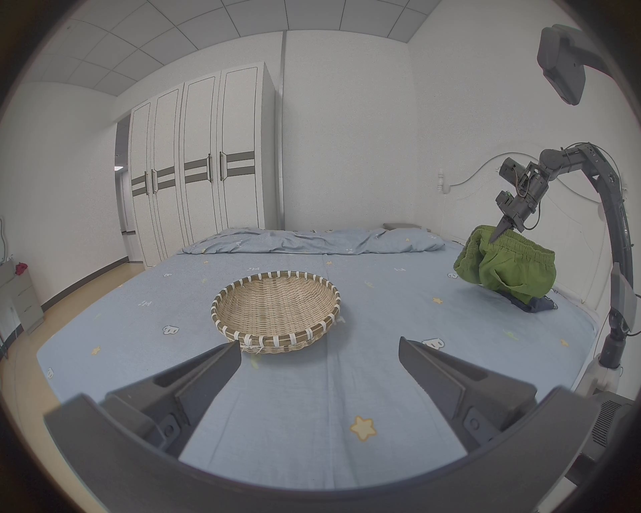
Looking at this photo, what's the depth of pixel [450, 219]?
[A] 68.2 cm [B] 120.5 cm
[B]
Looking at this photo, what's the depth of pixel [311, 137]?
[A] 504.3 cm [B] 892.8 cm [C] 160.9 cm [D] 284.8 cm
[C]
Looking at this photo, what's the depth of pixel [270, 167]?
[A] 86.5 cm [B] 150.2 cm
[B]
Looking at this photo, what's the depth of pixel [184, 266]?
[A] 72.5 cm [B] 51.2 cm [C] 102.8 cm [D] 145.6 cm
[A]
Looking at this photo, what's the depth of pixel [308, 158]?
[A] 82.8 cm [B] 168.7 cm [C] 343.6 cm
[B]
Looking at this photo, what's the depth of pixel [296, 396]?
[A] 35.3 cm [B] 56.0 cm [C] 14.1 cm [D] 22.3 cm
[D]
